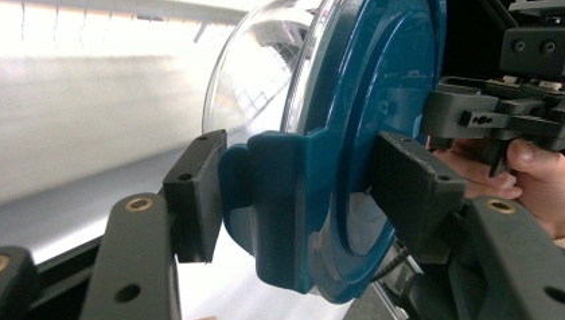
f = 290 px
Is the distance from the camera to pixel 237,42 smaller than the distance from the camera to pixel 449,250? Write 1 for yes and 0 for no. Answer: 0
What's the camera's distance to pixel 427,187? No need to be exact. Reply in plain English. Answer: Somewhere near 81 millimeters.
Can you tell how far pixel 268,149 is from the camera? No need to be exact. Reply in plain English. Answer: It's roughly 86 millimeters from the lens.
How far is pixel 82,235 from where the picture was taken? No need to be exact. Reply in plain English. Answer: Somewhere near 247 millimeters.
